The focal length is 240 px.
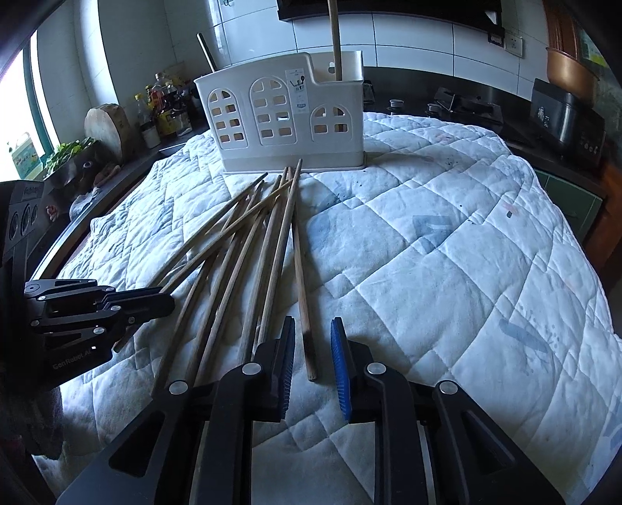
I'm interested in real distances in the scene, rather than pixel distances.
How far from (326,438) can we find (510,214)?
0.258 m

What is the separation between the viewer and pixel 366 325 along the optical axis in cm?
13.4

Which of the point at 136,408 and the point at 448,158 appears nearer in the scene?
the point at 136,408

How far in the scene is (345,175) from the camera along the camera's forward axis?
0.252m

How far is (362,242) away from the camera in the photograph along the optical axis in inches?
7.05

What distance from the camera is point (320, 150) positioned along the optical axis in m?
0.247

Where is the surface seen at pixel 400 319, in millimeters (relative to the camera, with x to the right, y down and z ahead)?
(54, 33, 134)

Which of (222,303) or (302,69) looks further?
(302,69)

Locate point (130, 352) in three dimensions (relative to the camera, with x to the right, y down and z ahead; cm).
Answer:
(-13.7, 6.7, 13.6)

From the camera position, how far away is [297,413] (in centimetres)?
10.6

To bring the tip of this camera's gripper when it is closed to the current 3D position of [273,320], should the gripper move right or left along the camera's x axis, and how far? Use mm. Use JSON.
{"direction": "left", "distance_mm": 24}

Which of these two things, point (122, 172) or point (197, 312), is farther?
point (122, 172)

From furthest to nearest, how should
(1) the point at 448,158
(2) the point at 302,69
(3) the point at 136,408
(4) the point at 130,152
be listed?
1. (4) the point at 130,152
2. (1) the point at 448,158
3. (2) the point at 302,69
4. (3) the point at 136,408

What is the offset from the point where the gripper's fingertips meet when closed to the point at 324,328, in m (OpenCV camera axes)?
(0.008, 0.001, 0.007)

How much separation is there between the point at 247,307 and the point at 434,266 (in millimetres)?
133

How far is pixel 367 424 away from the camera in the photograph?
0.097 metres

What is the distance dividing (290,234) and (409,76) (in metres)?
0.953

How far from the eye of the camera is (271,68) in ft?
0.579

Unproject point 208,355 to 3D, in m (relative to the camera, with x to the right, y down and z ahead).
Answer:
(-0.060, 0.054, 0.126)

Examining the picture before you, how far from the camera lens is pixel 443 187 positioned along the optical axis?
22.0 centimetres

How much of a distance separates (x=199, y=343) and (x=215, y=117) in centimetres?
25.3

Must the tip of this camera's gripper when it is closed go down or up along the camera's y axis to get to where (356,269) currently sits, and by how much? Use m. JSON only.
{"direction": "up", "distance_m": 0.034}

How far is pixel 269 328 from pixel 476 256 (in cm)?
16.2

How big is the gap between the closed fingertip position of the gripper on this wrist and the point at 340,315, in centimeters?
2.2

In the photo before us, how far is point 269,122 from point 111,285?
0.245m

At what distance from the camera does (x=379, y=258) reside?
16.7cm

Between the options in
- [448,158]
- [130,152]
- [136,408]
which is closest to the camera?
[136,408]
